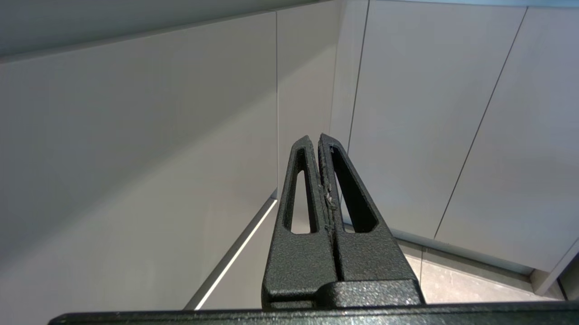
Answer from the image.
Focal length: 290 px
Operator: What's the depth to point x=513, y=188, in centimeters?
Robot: 77.2
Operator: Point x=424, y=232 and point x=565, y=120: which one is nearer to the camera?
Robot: point x=565, y=120
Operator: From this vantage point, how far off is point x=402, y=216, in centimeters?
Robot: 95.9
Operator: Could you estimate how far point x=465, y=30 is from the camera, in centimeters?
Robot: 63.3
